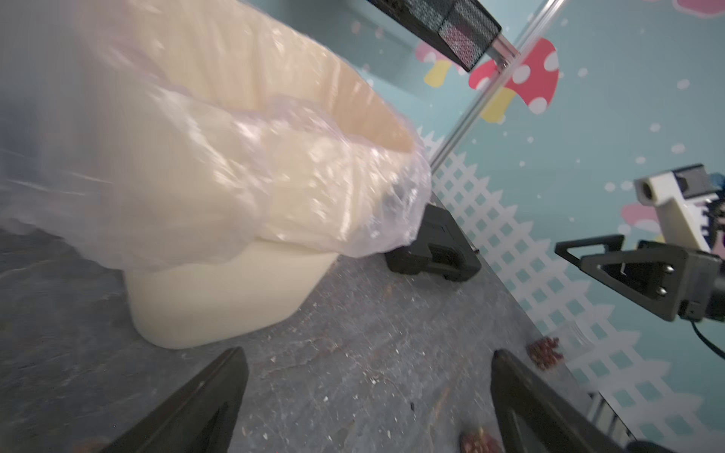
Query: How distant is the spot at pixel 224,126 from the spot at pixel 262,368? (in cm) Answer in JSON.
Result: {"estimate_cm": 27.3}
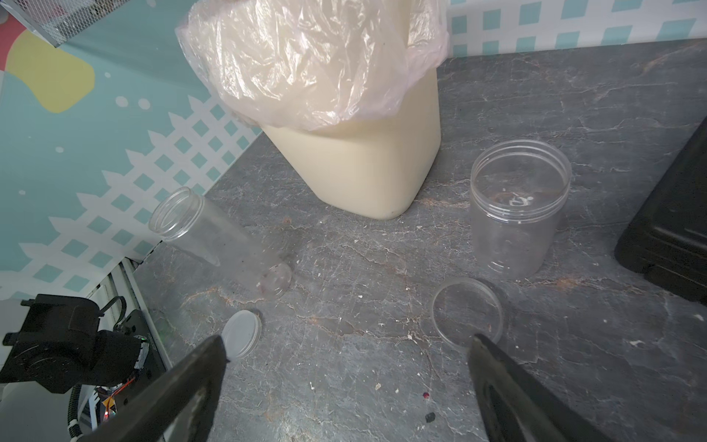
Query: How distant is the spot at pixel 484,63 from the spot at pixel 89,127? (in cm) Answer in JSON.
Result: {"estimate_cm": 78.4}
